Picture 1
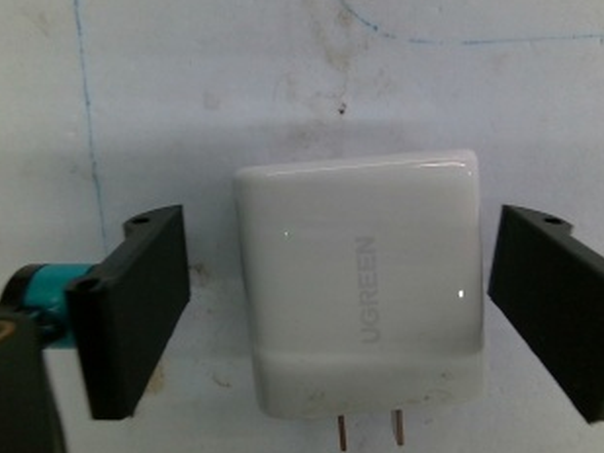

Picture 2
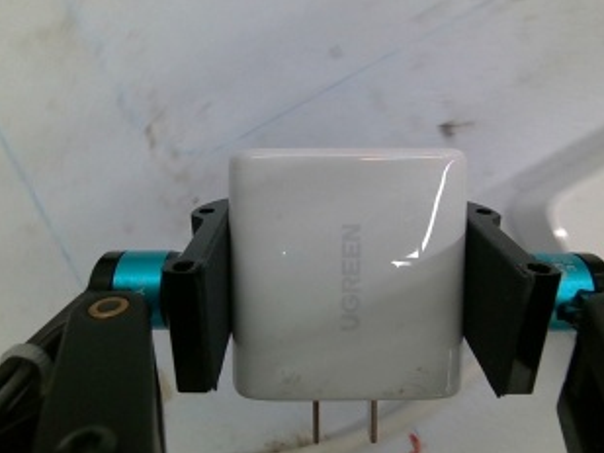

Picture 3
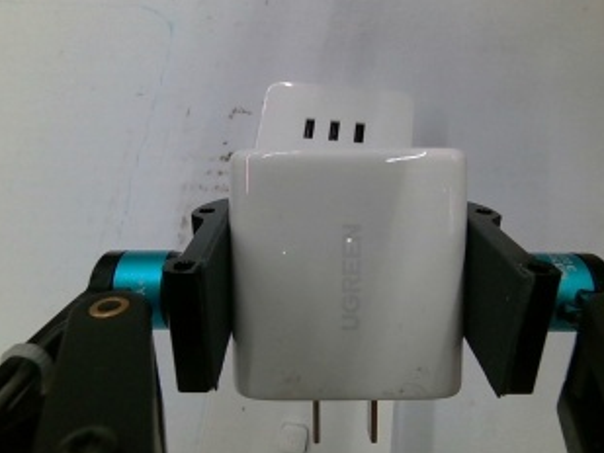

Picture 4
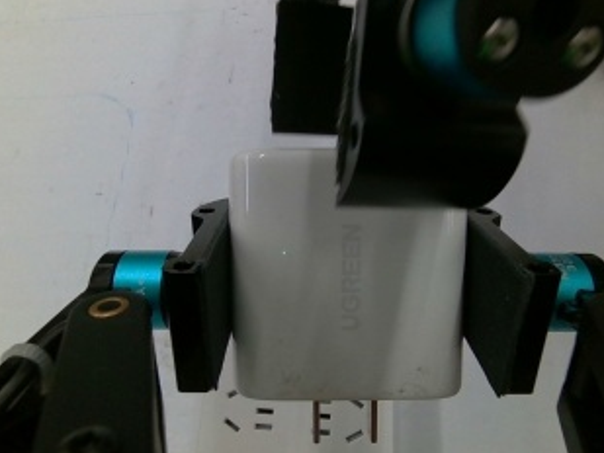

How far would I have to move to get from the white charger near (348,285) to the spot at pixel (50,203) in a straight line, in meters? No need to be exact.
~0.26 metres
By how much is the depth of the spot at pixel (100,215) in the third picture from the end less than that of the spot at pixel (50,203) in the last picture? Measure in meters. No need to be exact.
0.09 metres
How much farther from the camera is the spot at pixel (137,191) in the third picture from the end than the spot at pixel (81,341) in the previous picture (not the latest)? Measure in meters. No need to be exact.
0.12 metres
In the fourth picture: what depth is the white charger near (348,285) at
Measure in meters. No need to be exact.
~0.08 metres
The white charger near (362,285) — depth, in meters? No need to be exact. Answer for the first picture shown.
~0.08 metres
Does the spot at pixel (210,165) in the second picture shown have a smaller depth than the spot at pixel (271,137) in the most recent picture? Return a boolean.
true
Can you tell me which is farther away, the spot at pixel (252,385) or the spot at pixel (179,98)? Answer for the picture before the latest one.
the spot at pixel (179,98)
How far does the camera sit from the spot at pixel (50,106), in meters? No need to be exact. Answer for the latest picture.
~0.30 metres
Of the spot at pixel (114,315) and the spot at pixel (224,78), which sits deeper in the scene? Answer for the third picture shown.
the spot at pixel (224,78)
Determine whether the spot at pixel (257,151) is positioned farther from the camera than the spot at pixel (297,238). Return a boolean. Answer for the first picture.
true
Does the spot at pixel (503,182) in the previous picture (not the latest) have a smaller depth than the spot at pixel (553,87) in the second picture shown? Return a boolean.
false
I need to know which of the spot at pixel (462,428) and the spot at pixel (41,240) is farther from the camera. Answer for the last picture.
the spot at pixel (41,240)
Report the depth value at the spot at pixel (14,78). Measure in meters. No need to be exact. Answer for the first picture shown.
~0.10 metres
